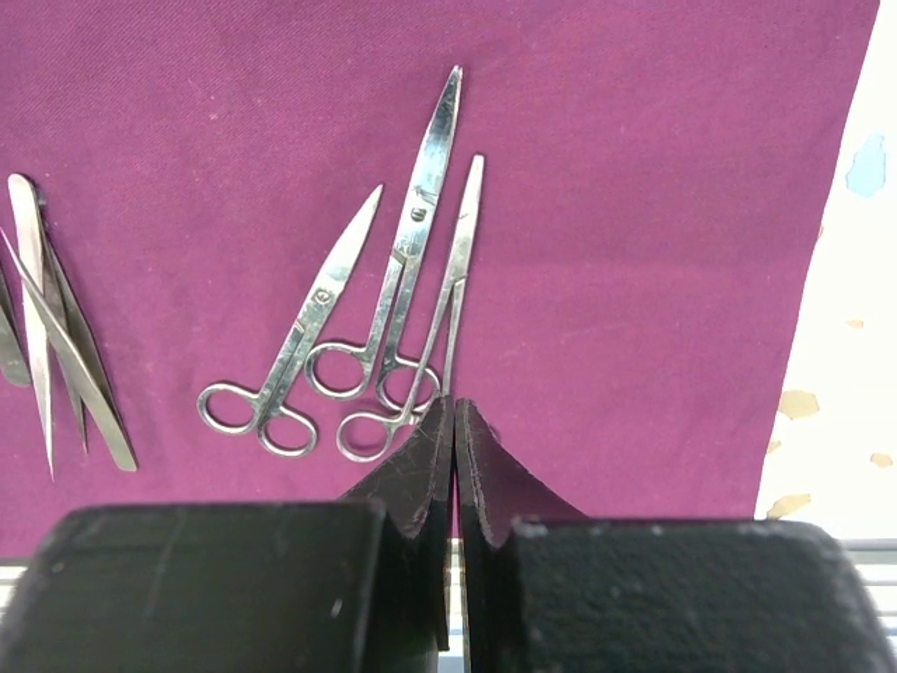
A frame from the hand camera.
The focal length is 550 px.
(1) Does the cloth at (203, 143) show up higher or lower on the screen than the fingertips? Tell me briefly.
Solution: In the photo, the cloth at (203, 143) appears higher than the fingertips.
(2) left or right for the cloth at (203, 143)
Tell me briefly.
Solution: Compared with the jaws, the cloth at (203, 143) is off to the left.
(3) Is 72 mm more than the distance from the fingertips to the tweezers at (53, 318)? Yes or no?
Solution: no
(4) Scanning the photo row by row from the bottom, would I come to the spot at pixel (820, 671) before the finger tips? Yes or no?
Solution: Yes.
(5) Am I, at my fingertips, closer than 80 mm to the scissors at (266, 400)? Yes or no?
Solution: no
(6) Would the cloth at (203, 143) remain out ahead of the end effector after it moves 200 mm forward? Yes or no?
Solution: no
